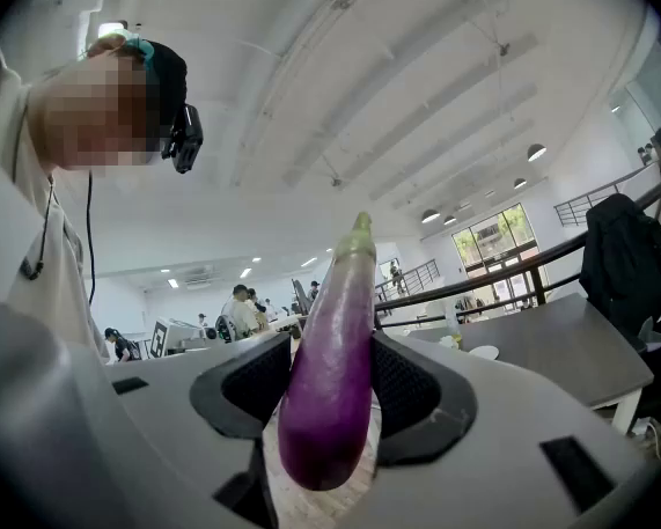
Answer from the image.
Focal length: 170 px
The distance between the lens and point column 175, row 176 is 201.3 centimetres.
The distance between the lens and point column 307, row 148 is 271.4 centimetres.
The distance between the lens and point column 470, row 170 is 429.3 centimetres.
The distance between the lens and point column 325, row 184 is 395.1 centimetres.
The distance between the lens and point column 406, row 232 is 648.1 centimetres.
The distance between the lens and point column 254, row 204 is 303.8 centimetres.
